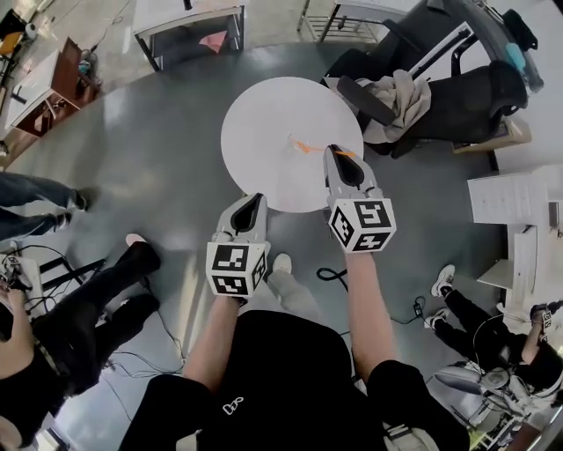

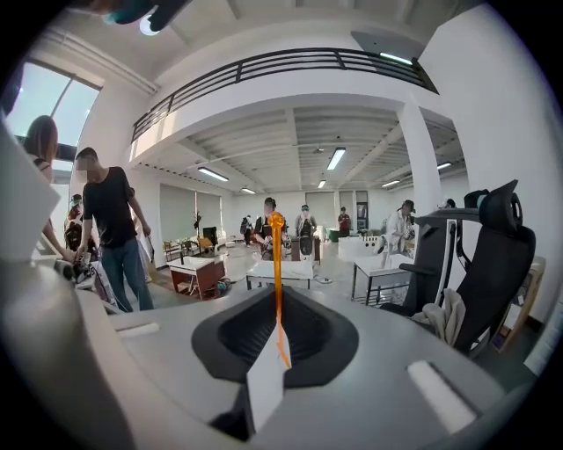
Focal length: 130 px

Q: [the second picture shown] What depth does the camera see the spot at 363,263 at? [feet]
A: 4.5 ft
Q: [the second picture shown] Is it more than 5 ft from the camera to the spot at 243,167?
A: yes
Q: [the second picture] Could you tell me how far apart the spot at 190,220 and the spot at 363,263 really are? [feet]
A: 17.4 ft
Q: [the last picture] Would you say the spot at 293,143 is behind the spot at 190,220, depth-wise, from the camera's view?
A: no
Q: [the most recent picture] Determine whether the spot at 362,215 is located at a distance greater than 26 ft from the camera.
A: no
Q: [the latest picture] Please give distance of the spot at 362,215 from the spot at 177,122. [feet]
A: 18.7 ft
